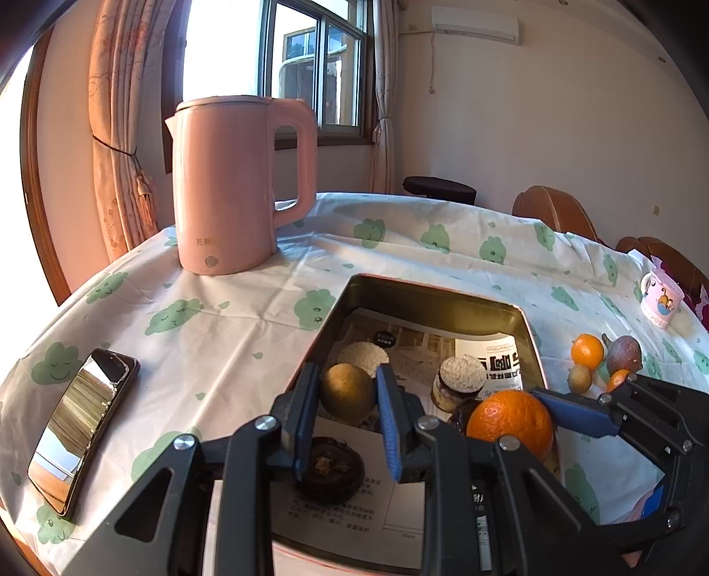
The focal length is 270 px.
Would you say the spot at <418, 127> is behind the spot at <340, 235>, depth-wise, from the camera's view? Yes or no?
yes
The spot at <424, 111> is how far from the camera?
194 cm
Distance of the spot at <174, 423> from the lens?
14 cm
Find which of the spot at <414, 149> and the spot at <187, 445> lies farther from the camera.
the spot at <414, 149>
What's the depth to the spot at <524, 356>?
17 cm
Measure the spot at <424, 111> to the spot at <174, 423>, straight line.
269 cm
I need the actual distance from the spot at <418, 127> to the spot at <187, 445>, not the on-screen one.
268 cm
